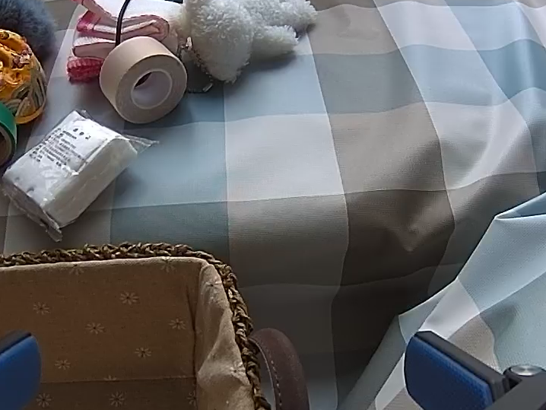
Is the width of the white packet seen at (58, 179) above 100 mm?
No.
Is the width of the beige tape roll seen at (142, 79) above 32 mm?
Yes.
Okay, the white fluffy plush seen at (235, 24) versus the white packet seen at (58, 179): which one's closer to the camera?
white packet
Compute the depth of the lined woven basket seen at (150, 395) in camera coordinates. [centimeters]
31.8
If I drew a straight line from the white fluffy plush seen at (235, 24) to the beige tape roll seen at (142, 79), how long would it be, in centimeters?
6.9
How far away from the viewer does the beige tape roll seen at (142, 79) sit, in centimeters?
33.1
